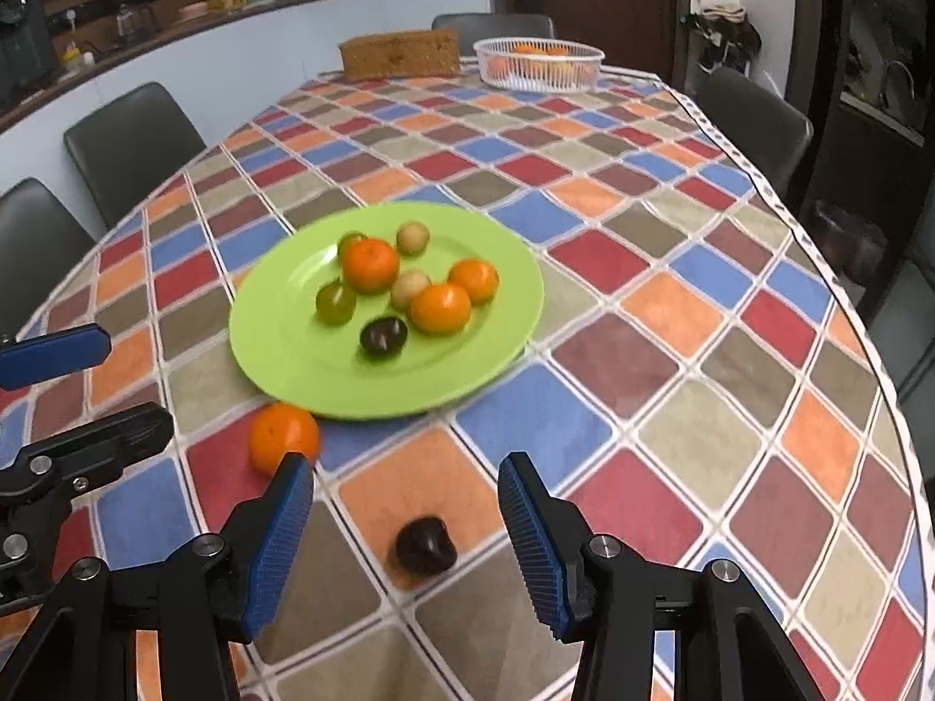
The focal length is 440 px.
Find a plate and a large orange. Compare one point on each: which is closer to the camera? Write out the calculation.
Plate: pixel (302, 362), depth ≈ 27.3 cm
Large orange: pixel (373, 260), depth ≈ 30.1 cm
Depths: 27.3 < 30.1
Closer: plate
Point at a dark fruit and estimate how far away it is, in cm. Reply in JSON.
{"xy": [424, 550], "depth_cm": 17.4}
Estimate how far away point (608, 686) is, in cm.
4.4
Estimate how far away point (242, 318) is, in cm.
29.9
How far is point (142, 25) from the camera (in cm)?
109.4
